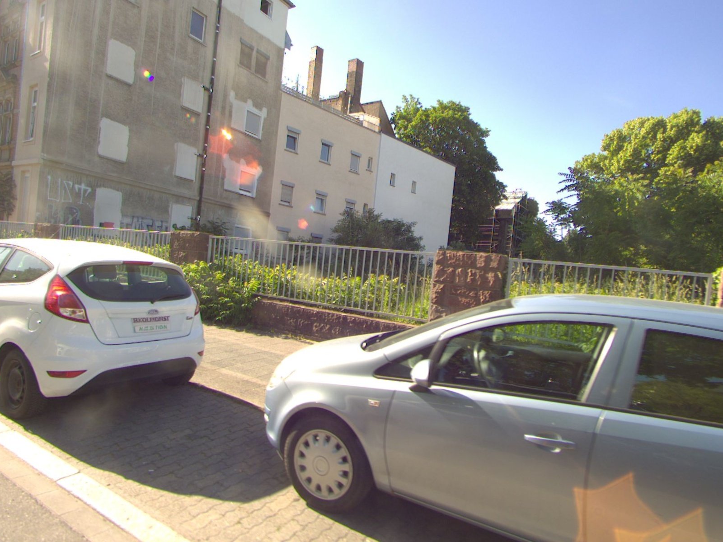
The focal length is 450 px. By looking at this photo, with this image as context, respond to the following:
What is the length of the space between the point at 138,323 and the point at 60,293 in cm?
63

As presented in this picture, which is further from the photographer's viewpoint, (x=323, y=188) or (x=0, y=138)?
(x=323, y=188)

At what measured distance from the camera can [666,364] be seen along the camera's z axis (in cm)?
202

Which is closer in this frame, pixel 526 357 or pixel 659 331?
pixel 659 331

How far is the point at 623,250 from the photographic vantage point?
52.3ft

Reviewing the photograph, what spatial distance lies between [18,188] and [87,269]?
69.9 feet

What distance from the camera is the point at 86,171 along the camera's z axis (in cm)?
2058

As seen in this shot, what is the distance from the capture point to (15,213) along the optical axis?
20249mm

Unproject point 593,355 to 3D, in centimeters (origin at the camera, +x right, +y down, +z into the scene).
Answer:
(169, 59, 323)

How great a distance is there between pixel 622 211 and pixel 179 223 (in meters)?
21.3

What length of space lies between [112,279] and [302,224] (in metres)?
28.7

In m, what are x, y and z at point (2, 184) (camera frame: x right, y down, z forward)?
(-16.09, -3.74, 19.99)

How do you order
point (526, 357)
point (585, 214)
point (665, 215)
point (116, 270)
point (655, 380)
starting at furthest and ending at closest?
point (585, 214) → point (665, 215) → point (116, 270) → point (526, 357) → point (655, 380)

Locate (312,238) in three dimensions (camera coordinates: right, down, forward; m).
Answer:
(-3.68, -2.29, 33.11)

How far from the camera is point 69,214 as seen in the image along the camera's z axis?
20.1m

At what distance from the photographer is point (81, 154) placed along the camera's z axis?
20335mm

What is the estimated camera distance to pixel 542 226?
20.0 meters

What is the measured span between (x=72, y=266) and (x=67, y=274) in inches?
3.2

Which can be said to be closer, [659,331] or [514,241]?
[659,331]

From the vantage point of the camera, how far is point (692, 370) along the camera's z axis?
6.55ft

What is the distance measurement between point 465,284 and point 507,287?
0.62 meters

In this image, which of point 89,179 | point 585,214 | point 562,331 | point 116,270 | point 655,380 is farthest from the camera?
point 89,179

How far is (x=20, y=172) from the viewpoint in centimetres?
2010
